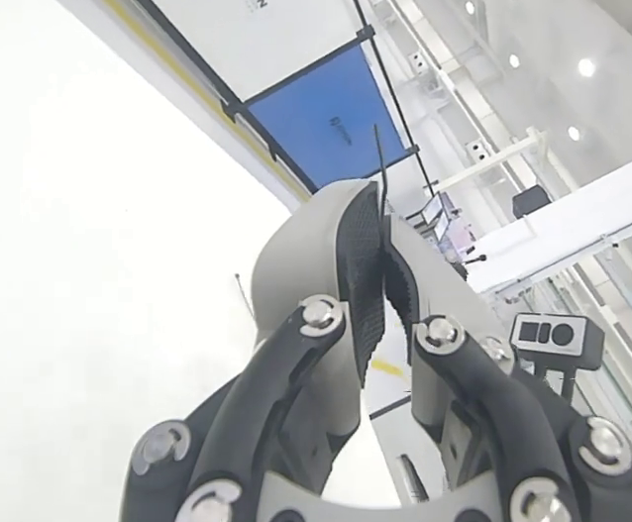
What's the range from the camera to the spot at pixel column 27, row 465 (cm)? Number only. 22.7
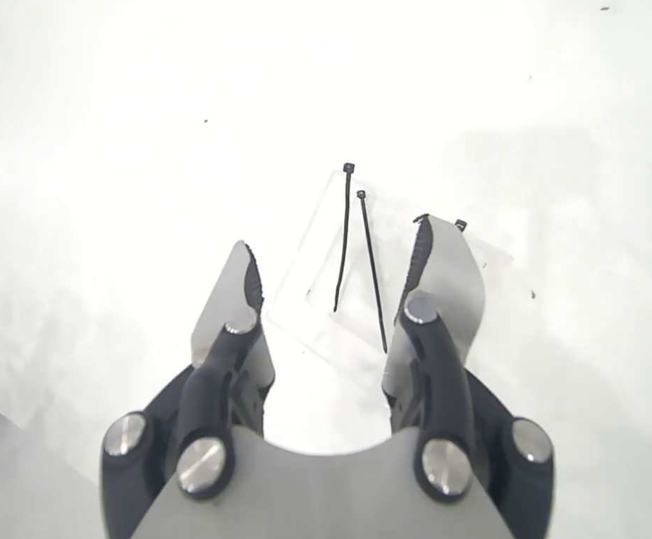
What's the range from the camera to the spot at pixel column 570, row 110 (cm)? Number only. 14.4
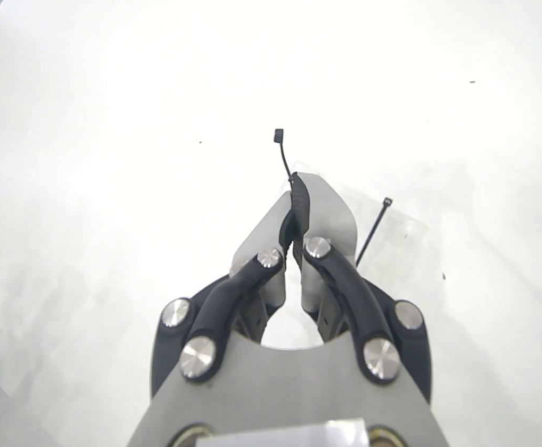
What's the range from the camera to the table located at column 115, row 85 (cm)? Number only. 30.0
